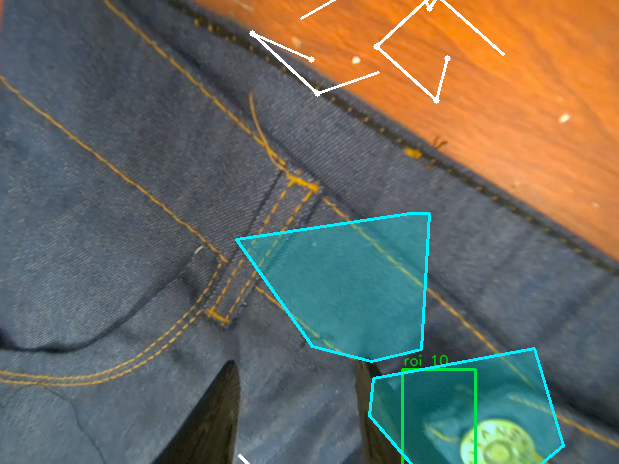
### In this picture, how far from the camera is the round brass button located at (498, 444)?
Its depth is about 10.1 cm.

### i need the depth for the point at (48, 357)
About 12.3 cm from the camera.

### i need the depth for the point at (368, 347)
I'd say 10.5 cm.

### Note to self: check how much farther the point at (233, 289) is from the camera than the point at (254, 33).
Around 2.3 cm deeper.

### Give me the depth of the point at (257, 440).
Roughly 12.3 cm from the viewpoint.

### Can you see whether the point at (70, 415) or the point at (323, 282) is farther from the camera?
The point at (70, 415), I'd say.

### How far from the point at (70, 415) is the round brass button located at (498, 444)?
About 20.1 cm apart.

